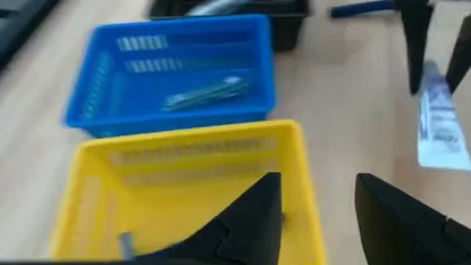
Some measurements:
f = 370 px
<question>how far ahead along the gripper direction is the tube at [443, 131]
I need it in centimetres. Answer in JSON.</question>
<answer>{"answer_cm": 15.7}</answer>
<question>left/right distance from the fingertips to the tube at [443, 131]
I need it in centimetres. Answer in JSON. Count right as positive.</question>
<answer>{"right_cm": 10.5}</answer>
